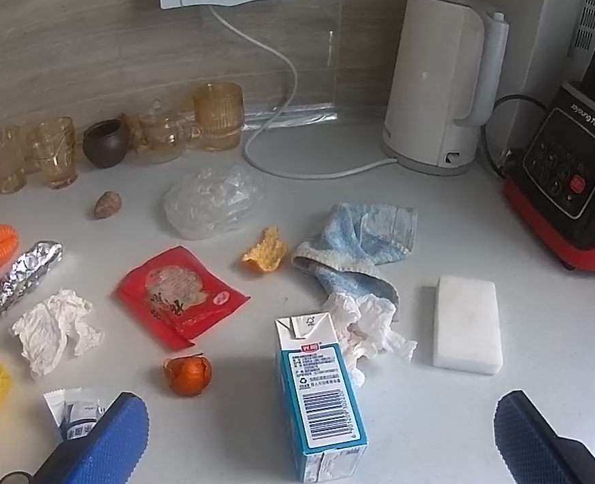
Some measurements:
**Please tell me the depth of the surface at (73, 216) as seen from the camera. [m]**
0.495 m.

**Camera distance of the surface at (273, 85), in m?**
0.632 m.

**Compared with the surface at (310, 34), is the surface at (526, 183) farther from the camera? Yes or no?**
No.

